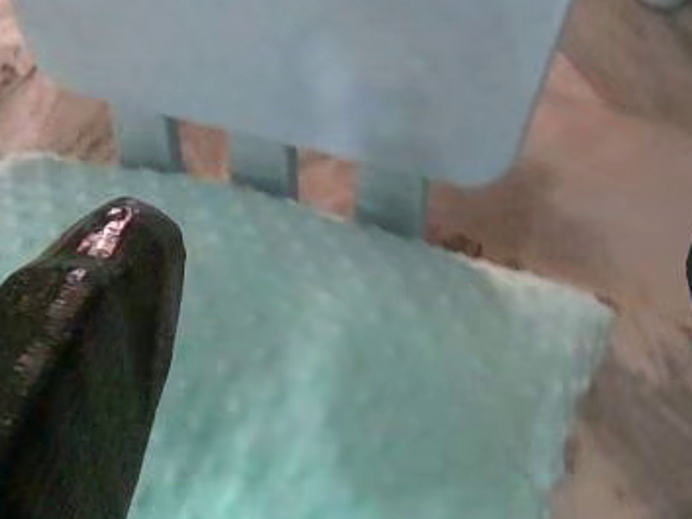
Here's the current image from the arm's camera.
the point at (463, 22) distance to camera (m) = 0.41
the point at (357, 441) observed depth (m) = 0.39
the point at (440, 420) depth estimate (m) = 0.39
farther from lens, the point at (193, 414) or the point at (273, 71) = point at (273, 71)
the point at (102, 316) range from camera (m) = 0.08
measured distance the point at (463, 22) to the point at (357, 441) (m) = 0.22
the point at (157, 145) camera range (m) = 0.56
